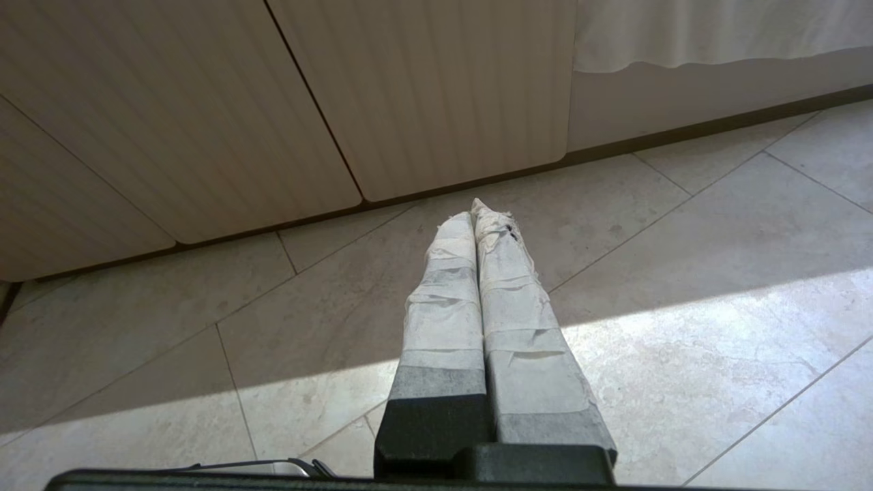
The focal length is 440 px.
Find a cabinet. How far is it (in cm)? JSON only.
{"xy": [442, 82], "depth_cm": 70.1}
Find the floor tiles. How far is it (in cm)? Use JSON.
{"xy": [682, 354], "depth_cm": 68.1}
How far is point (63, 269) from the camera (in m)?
0.969
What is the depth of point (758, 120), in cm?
89.6
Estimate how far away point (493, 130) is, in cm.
79.8
